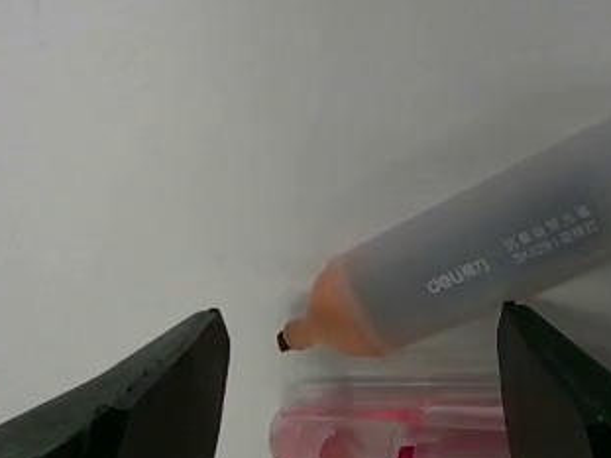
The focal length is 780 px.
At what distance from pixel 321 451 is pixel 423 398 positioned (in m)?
0.03

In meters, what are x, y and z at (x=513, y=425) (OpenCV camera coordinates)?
(0.036, 0.034, 0.132)

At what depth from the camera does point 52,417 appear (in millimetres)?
96

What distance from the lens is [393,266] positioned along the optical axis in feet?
0.53

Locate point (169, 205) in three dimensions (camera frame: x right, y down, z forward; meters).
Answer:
(-0.034, -0.006, 0.201)

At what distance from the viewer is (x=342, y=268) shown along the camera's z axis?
168mm

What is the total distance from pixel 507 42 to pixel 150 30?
0.287ft

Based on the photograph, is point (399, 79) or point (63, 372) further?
point (63, 372)

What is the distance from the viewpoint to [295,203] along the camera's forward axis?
0.18 metres

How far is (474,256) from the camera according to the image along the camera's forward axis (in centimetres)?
15.5

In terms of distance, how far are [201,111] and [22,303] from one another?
0.338 feet

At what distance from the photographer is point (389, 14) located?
0.15 metres

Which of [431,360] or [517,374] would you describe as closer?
[517,374]

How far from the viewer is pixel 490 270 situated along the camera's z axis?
15.4 centimetres

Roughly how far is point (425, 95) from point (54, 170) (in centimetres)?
11.5

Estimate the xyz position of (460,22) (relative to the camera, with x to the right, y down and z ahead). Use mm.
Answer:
(29, -39, 144)

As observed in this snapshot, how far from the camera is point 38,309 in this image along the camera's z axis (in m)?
0.25

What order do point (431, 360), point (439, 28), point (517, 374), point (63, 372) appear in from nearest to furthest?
point (517, 374) < point (439, 28) < point (431, 360) < point (63, 372)

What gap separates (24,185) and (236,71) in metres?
0.09

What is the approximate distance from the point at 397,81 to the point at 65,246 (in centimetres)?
11.9

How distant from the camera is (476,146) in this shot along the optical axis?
0.15 meters

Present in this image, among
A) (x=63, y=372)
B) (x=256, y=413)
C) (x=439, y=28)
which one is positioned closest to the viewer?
(x=439, y=28)

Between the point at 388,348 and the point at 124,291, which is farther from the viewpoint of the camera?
the point at 124,291
